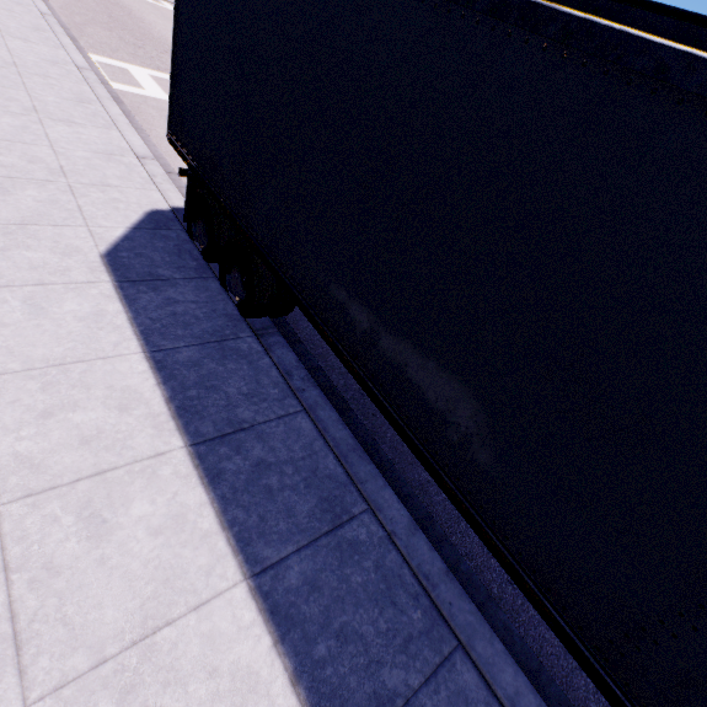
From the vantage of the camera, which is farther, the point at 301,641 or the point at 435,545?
the point at 435,545

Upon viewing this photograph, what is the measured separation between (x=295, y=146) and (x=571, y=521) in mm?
3693

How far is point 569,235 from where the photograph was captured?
2.00 metres

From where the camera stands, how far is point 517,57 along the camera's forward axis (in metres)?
2.04

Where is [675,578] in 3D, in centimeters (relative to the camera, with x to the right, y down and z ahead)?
(160, 111, 191)

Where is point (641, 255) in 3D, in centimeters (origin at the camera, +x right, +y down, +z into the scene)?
(134, -46, 178)

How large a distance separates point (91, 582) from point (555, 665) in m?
3.87

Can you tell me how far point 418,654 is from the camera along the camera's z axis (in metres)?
2.99

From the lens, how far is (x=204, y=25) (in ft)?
15.0

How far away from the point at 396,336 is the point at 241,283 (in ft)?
10.2

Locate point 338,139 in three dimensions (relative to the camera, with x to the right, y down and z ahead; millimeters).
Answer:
(-117, -1750, 3196)

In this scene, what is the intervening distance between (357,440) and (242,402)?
1271mm

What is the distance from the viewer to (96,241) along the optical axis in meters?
5.24

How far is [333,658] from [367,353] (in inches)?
88.1

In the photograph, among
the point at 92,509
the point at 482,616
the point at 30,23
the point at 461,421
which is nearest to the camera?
the point at 461,421

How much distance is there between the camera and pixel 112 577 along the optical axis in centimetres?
273

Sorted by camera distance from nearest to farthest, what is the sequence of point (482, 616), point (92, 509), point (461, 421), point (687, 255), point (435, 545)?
point (687, 255), point (461, 421), point (92, 509), point (482, 616), point (435, 545)

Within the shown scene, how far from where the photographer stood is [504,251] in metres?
2.28

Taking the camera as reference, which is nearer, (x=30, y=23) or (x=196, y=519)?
(x=196, y=519)

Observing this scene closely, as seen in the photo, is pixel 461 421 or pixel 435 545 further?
pixel 435 545

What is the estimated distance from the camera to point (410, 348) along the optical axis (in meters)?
3.00

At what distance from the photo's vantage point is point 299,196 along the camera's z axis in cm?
375

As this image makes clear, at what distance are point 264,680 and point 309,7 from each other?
4.97 m
